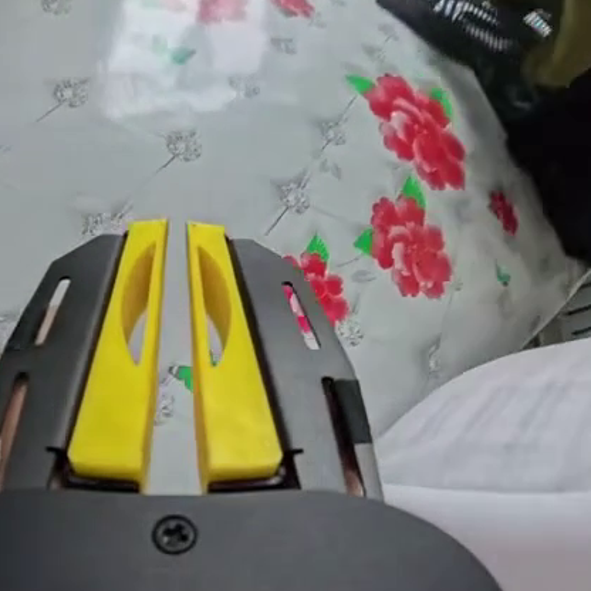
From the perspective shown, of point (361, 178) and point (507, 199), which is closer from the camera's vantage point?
point (361, 178)

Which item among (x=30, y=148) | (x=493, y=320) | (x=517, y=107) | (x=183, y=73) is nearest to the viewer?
(x=30, y=148)

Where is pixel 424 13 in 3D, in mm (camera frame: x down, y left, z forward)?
(-670, -369, 832)

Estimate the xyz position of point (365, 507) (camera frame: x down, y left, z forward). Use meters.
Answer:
(0.034, -0.013, 0.061)

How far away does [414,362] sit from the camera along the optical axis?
1.683 feet

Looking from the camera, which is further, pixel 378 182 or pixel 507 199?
pixel 507 199

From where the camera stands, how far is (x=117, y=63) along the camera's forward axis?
0.396 metres

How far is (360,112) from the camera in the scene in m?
0.593

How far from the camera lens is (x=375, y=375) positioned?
47.6 centimetres

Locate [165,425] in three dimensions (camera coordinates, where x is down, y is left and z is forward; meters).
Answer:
(0.118, 0.109, 0.334)

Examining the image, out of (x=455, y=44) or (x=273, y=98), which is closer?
(x=273, y=98)

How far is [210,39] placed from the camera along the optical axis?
1.585 ft

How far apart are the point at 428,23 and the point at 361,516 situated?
42.48 inches

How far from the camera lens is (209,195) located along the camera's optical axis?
0.420 m

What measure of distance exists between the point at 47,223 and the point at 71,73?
0.200 meters

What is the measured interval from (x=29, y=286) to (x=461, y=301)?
1.866 ft

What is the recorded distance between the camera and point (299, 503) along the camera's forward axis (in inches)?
2.33

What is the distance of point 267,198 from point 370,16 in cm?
59.0

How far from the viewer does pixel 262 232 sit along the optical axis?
0.443m

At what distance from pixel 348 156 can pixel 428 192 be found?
0.162m

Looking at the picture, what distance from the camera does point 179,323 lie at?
355mm

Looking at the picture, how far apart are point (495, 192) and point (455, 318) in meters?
0.333

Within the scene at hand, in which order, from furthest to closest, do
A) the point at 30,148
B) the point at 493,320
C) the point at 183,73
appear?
the point at 493,320 → the point at 183,73 → the point at 30,148
